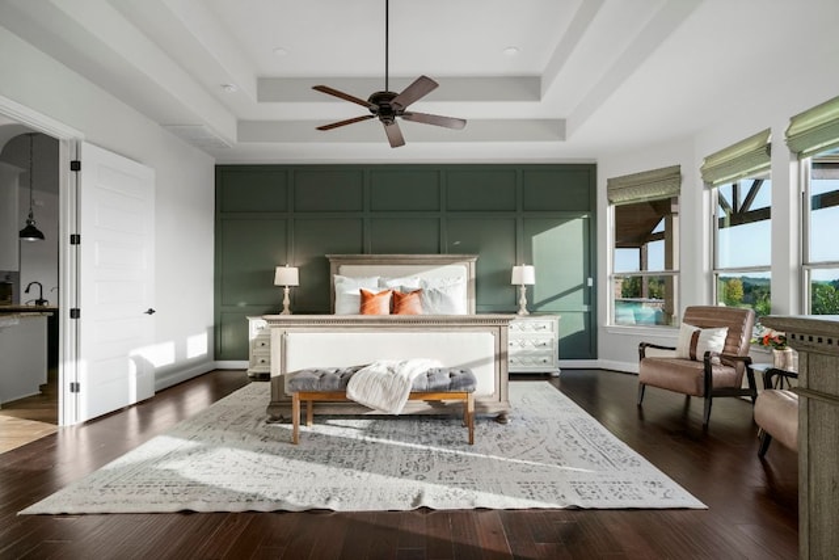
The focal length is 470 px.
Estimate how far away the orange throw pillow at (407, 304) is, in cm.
534.8
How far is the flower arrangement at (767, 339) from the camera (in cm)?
383.2
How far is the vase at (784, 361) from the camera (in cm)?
369.7
